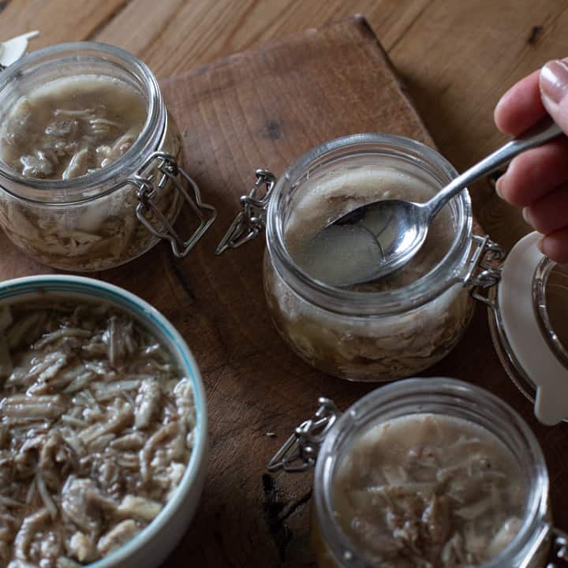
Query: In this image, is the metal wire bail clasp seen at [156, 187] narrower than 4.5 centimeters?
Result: yes
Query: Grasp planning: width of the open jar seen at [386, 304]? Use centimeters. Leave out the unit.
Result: 9.0
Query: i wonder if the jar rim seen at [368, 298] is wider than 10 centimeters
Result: no
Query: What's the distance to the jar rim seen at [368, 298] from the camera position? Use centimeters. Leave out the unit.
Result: 53.7
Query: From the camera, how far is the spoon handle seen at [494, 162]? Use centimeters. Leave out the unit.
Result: 54.9
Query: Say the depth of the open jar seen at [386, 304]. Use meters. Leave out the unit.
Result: 0.539
